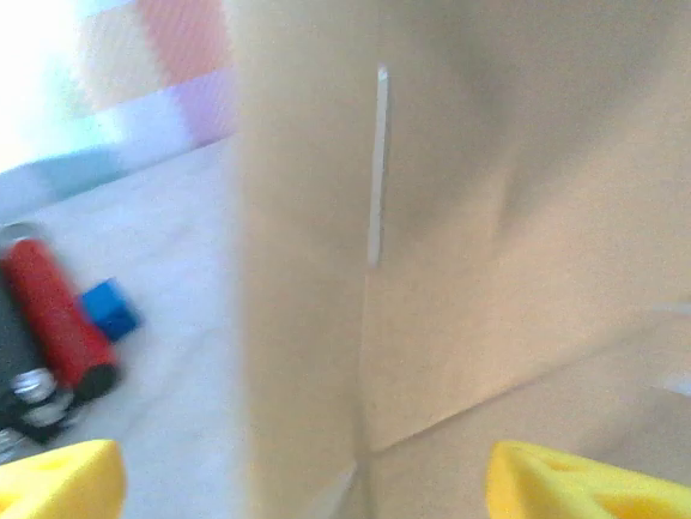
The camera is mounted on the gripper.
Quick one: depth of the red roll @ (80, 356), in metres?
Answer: 0.352 m
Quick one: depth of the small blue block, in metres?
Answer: 0.388 m
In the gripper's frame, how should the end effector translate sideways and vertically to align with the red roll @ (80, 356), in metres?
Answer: 0.166 m to the left and 0.128 m down
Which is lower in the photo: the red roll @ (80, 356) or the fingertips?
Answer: the fingertips
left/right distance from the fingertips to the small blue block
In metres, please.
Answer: 0.161 m to the left
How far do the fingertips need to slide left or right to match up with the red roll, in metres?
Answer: 0.166 m to the left
